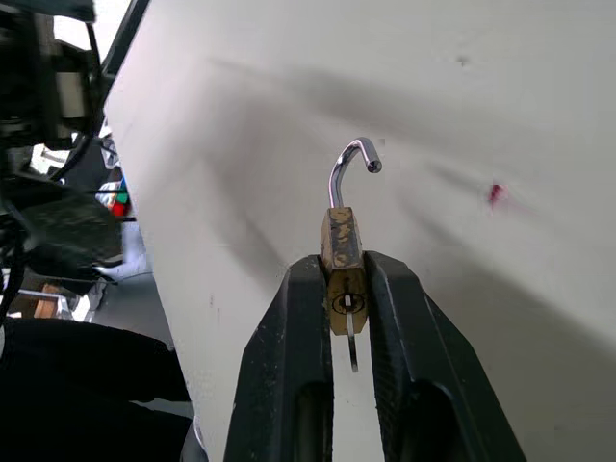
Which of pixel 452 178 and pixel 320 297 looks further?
pixel 452 178

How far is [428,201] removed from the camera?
0.125 metres

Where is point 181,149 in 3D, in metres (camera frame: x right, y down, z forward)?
(-0.096, -0.064, 0.297)

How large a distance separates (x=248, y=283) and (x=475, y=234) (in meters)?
0.107

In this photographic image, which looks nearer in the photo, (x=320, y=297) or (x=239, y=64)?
(x=320, y=297)

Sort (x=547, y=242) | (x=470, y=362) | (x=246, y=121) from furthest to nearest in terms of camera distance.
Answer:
(x=246, y=121) → (x=547, y=242) → (x=470, y=362)

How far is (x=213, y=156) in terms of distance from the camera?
0.250m

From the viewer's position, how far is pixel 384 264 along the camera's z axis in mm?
86

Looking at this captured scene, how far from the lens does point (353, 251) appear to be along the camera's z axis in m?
0.092

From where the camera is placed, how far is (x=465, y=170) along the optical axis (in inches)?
4.69

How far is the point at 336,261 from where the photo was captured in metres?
0.090

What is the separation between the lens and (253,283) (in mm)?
179

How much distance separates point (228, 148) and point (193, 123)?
0.073m

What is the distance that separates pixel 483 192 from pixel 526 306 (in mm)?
35

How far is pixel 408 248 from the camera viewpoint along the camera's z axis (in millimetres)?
126

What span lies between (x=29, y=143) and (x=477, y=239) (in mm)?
188

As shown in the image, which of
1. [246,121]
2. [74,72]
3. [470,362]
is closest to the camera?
[470,362]

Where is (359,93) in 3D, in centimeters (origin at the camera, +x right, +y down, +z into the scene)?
(2.4, -6.0, 16.6)

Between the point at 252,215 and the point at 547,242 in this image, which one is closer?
the point at 547,242

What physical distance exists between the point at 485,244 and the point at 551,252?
0.055 ft

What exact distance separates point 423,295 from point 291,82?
0.548ft

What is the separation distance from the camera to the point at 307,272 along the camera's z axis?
0.279ft

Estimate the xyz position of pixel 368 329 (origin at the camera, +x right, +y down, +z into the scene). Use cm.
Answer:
(2.2, 3.4, 13.0)
